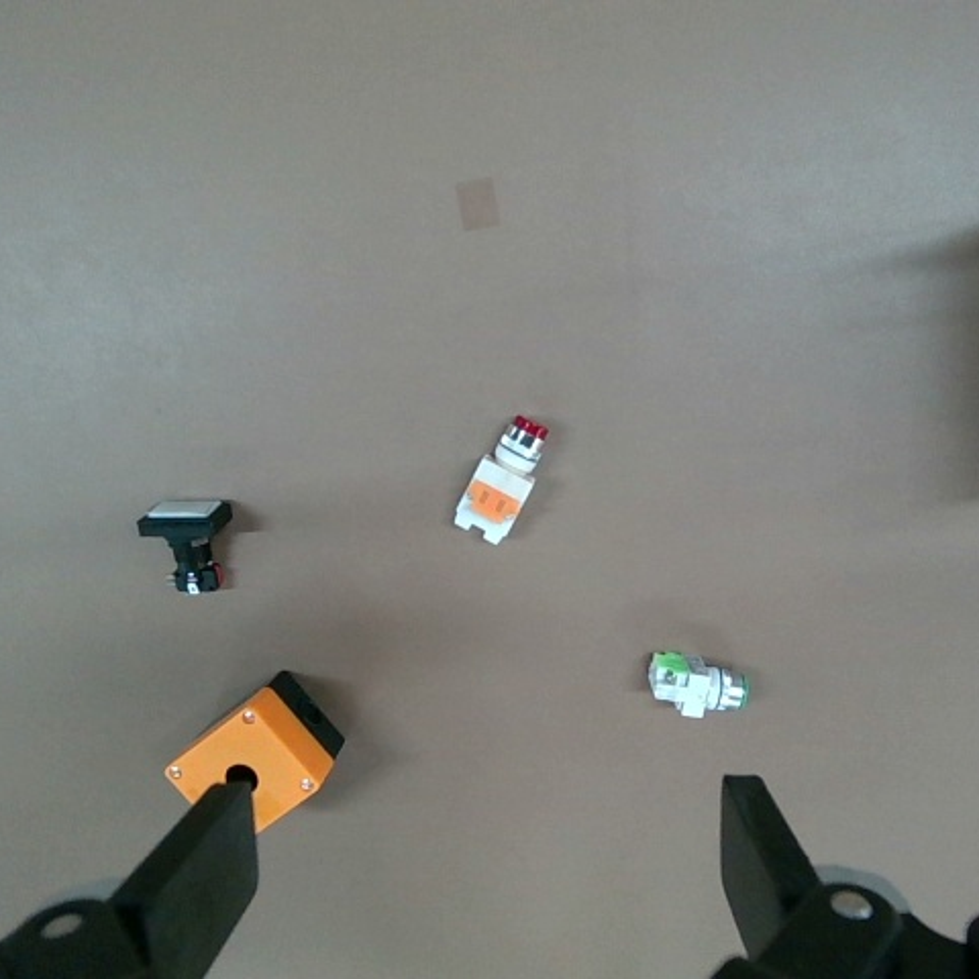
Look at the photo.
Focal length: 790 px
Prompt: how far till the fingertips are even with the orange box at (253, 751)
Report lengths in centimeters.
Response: 32.9 cm

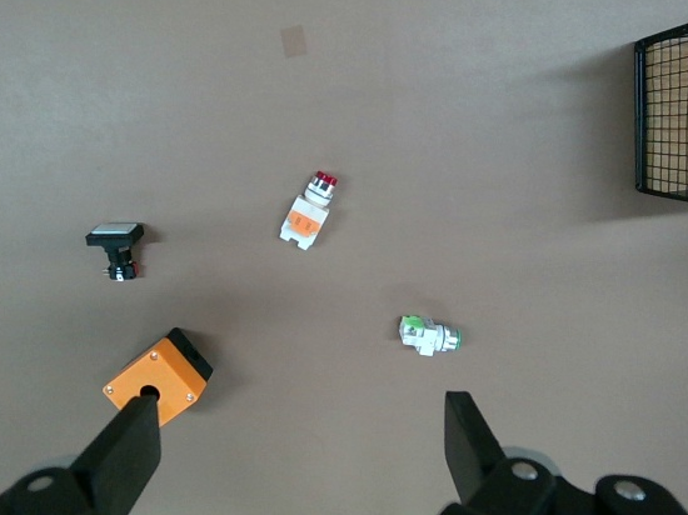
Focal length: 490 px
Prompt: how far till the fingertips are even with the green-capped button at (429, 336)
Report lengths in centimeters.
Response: 35.0 cm

